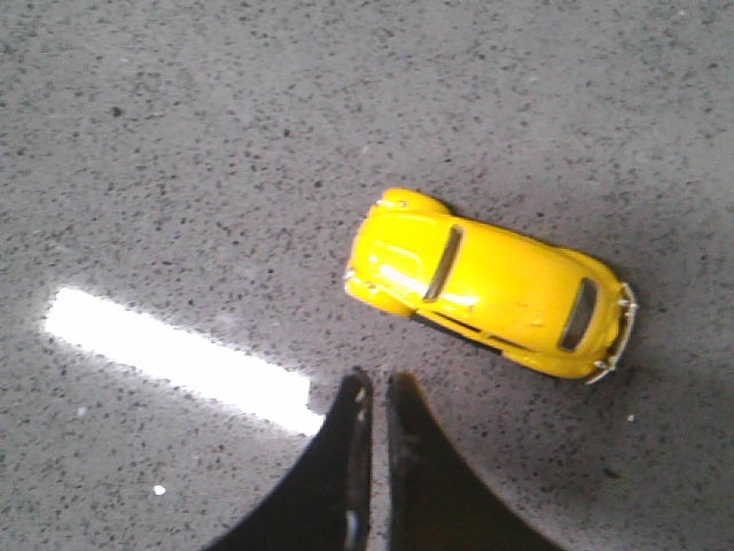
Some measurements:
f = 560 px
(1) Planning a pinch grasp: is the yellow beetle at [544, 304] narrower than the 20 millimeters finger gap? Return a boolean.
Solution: false
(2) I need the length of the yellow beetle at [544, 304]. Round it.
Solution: Probably 11 centimeters.
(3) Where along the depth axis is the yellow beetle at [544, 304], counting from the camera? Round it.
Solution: 19 centimeters or so.
